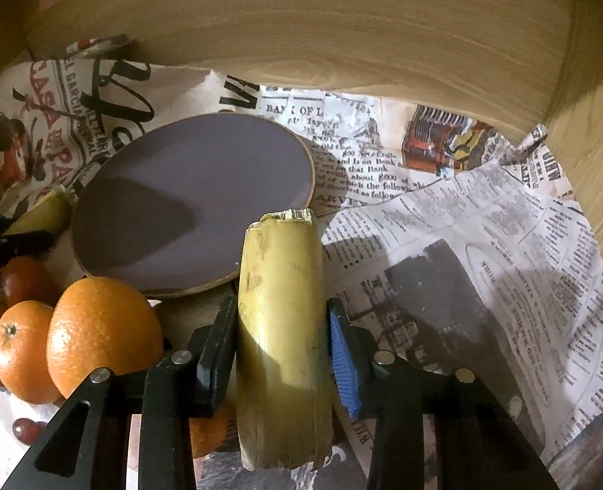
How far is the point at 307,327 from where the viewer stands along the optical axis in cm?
9.8

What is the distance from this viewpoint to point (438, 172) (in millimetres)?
229

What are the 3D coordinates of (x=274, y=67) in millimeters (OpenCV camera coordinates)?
(-25, -190, 251)

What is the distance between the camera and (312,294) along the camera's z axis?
4.13 inches

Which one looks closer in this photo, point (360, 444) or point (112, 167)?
point (360, 444)

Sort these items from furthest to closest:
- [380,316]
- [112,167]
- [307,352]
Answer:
[112,167] > [380,316] > [307,352]

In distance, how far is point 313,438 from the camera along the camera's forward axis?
0.265 feet

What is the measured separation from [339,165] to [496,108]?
194 mm

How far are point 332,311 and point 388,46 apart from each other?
24.9cm

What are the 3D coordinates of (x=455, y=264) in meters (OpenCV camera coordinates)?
(0.102, 0.013, 0.162)

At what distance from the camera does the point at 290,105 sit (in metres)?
0.27

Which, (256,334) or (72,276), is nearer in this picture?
(256,334)

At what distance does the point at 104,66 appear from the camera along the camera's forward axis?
0.581ft

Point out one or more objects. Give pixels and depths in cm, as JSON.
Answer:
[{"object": "wooden wall", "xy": [332, 24], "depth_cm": 20.0}]

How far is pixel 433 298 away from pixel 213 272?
128mm

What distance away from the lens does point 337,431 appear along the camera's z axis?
108mm

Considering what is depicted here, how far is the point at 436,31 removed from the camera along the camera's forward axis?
0.579 feet

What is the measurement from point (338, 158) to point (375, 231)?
9.9 cm
